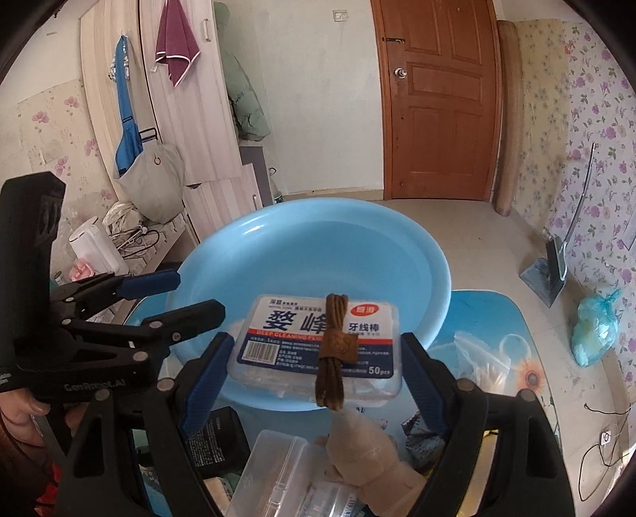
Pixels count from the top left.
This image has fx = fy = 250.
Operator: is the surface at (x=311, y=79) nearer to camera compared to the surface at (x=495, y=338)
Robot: no
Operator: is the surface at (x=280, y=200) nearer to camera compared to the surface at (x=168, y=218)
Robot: no
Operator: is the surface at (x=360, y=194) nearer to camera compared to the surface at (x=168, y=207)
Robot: no
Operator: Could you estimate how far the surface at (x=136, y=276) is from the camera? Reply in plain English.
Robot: Roughly 0.158 m.
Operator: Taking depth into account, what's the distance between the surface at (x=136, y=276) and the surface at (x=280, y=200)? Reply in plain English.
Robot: About 1.468 m apart.
